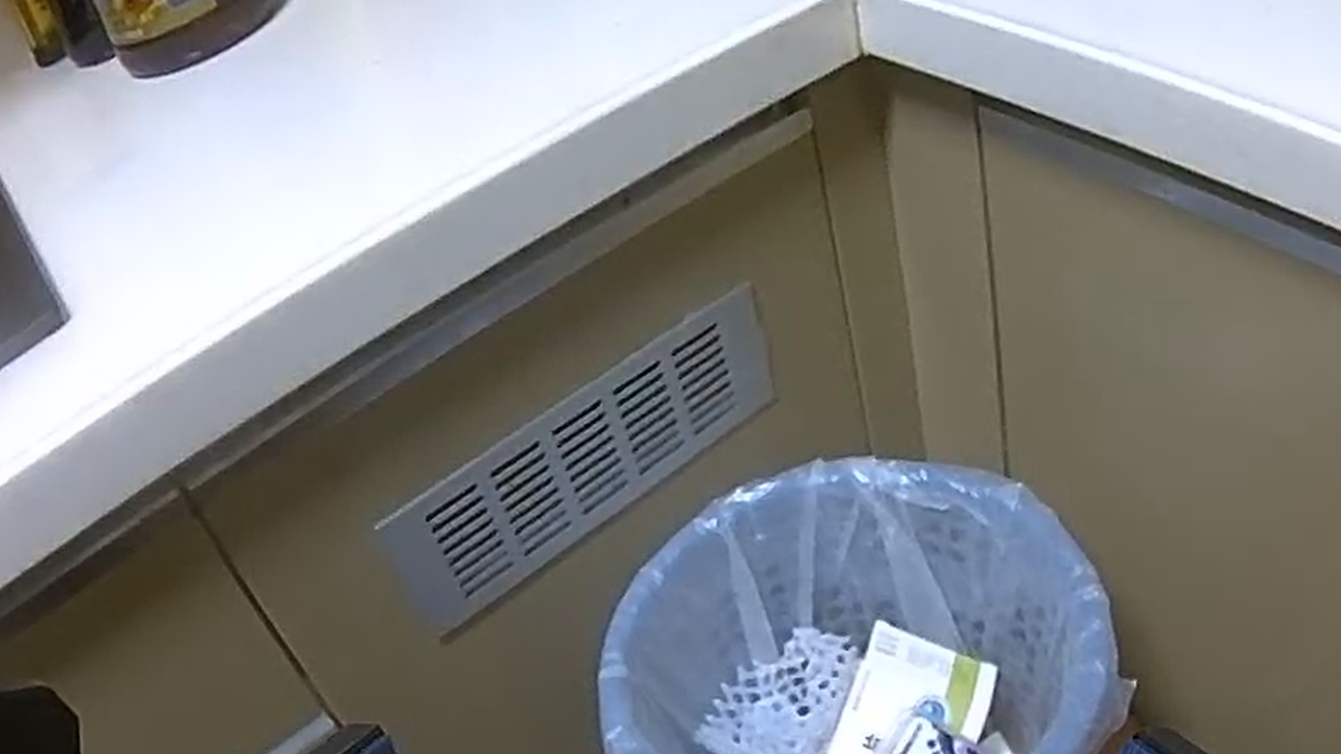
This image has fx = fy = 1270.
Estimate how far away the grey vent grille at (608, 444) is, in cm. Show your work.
Actual span ≈ 22.6 cm
Opposite edges: (405, 583), (764, 340)
Span in pixels = √((764 − 405)² + (583 − 340)²) = 434 px
Distance = focal length × actual span ÷ span in pixels = 1270 × 22.6 ÷ 434 = 66.1 cm
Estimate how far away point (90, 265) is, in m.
0.530
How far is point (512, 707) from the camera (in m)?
0.670
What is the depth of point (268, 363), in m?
0.468
